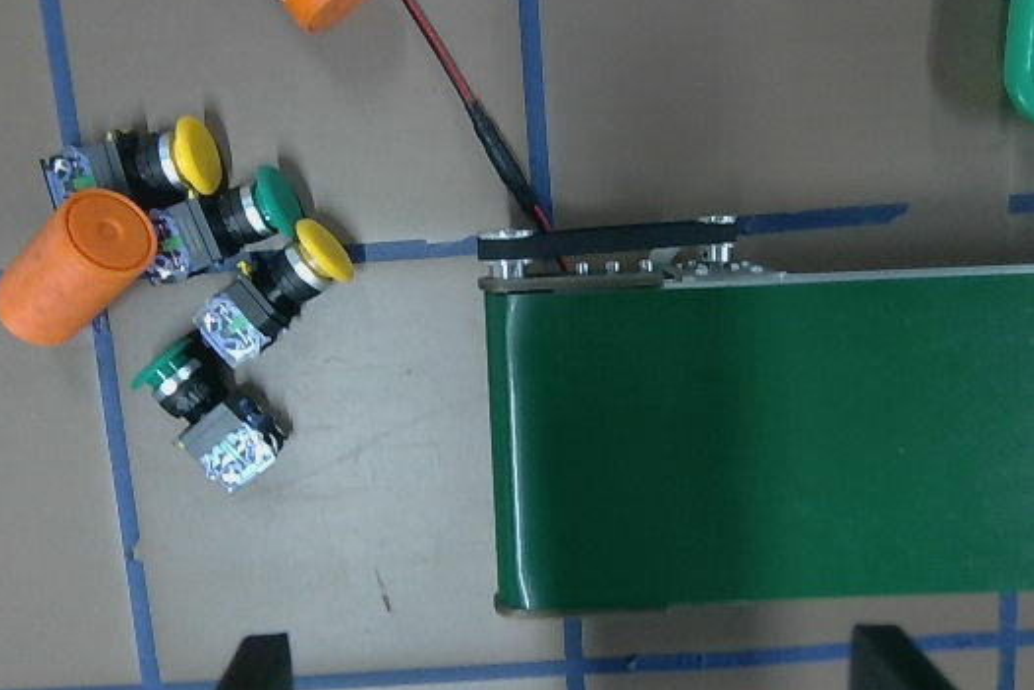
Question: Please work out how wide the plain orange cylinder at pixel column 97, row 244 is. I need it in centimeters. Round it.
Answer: 5 cm, roughly.

